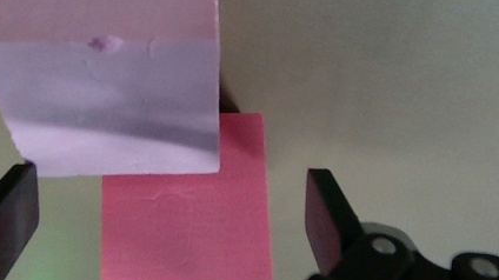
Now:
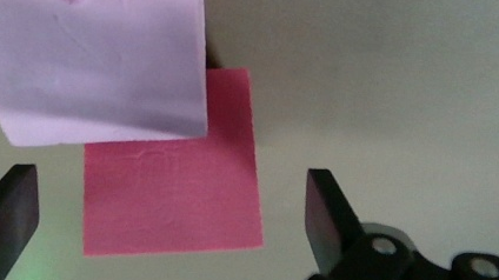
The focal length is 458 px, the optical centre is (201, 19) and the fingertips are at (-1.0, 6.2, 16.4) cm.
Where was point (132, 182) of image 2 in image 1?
[148, 224]
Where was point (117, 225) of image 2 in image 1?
[133, 265]
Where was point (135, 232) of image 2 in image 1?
[151, 272]
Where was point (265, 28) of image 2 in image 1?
[273, 55]
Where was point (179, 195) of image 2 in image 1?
[193, 237]
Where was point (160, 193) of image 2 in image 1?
[175, 234]
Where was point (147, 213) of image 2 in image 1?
[163, 254]
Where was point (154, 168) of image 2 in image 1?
[170, 210]
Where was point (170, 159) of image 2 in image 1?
[184, 201]
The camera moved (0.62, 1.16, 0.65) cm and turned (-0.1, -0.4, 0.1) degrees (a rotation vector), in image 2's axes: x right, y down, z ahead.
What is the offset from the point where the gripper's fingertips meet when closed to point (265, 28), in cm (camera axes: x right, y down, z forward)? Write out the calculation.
Same point in image 1: (273, 55)
Lens distortion: small
With the camera's turn undone = (273, 55) rotated by (0.1, 0.4, -0.1) degrees = (276, 54)
Shift in y = 54 − 28 = 26 px
Pixels from centre = 54 − 19 = 35 px
Depth = (focal length × move down − pixels from centre × move ahead) / shift = (458 × 1.16 − 35 × 0.65) / 26 = (531.28 − 22.75) / 26 = 508.53 / 26 = 19.6 cm
Right of the camera = (x − centre x) × depth / focal length = (265 − 201) × 19.6 / 458 = 2.7 cm
Down from the camera = (y − centre y) × depth / focal length = (28 − 19) × 19.6 / 458 = 0.4 cm
Offset = (right, down, depth) − fingertips = (2.7, 0.4, 19.6) − (-1.0, 6.2, 16.4) = (3.7, -5.8, 3.2) cm
Is that point where the fingertips would close? no
